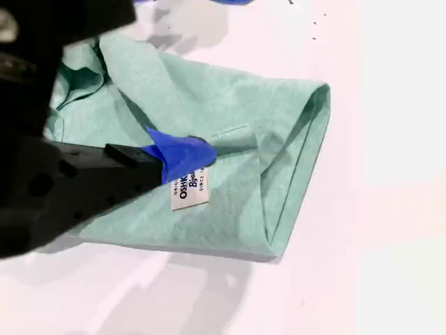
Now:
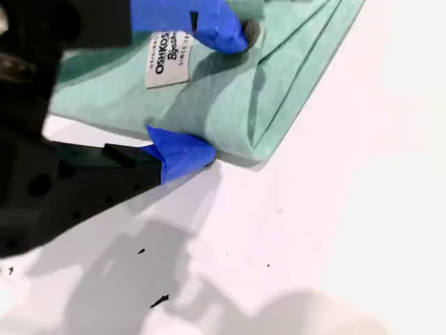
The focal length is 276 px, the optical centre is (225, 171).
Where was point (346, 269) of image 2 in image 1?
out of view
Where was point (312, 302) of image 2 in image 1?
out of view
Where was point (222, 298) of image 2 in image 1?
out of view
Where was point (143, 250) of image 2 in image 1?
out of view
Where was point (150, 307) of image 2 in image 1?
out of view
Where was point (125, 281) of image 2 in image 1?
out of view
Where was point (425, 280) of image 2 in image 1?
out of view
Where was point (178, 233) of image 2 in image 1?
out of view
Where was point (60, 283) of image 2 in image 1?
out of view
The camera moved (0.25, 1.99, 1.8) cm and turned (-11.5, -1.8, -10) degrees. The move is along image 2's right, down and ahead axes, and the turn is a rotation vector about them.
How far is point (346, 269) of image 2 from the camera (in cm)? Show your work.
In image 1: out of view, so can't triangulate
Estimated depth: about 6.9 cm
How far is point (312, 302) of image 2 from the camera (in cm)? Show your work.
In image 1: out of view, so can't triangulate
Estimated depth: about 7.0 cm
